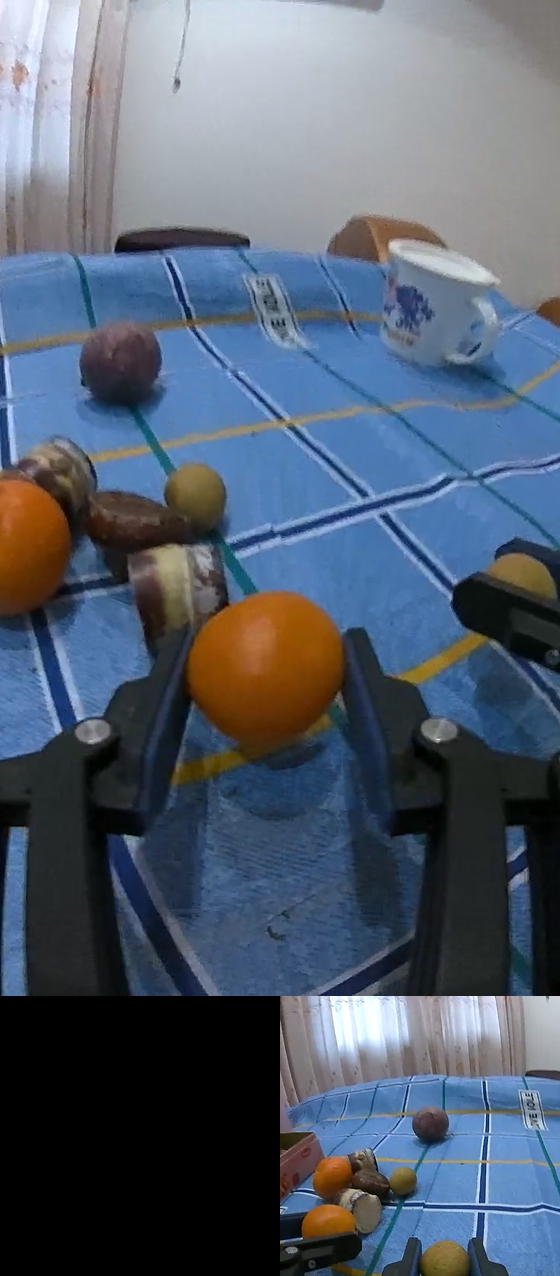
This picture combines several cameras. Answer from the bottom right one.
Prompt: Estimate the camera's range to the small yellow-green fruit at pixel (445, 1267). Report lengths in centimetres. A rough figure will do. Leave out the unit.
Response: 9

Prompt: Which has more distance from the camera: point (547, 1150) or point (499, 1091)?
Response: point (499, 1091)

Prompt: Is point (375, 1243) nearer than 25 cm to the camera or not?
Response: Yes.

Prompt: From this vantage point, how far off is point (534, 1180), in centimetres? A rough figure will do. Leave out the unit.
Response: 20

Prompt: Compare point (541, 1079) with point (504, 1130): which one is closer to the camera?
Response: point (504, 1130)

